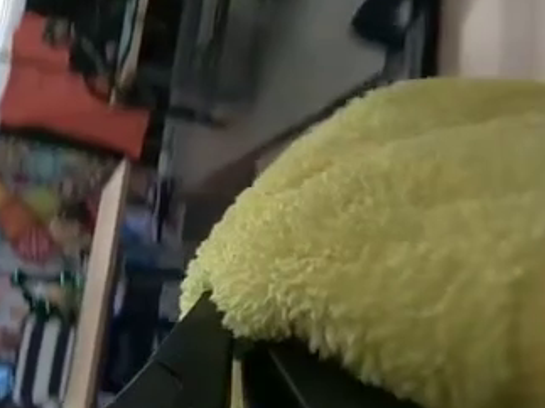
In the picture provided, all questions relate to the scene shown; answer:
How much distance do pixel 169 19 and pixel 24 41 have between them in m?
0.96

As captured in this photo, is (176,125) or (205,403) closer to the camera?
(205,403)

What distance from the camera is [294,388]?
0.222 feet

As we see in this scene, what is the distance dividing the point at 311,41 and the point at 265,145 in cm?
66.3

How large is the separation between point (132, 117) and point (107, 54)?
443 mm

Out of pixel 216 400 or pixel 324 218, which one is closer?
pixel 216 400

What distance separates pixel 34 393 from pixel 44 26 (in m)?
2.28

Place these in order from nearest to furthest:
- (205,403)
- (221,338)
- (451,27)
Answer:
(205,403) → (221,338) → (451,27)

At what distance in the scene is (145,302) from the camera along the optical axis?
2.52 meters

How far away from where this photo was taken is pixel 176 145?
3.85 m

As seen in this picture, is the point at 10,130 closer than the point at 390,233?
No

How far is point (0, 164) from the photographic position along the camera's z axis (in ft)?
11.26

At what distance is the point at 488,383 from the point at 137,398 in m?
0.04

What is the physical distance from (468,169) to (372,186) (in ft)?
0.05

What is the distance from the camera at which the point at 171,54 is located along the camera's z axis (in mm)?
3597

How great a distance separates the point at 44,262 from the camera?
343.6cm

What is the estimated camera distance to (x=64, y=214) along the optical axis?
349.0 centimetres

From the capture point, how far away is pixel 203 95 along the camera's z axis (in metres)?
3.82

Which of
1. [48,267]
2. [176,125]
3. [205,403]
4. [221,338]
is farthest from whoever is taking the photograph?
[176,125]

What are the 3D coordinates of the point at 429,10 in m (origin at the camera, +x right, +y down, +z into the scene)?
(0.138, -0.174, 0.527)

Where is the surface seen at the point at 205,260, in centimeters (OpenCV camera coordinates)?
(-1.3, 1.1, 10.1)

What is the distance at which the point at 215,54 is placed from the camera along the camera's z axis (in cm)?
389.0

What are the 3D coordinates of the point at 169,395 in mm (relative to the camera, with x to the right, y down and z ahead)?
(-12, 23, 63)
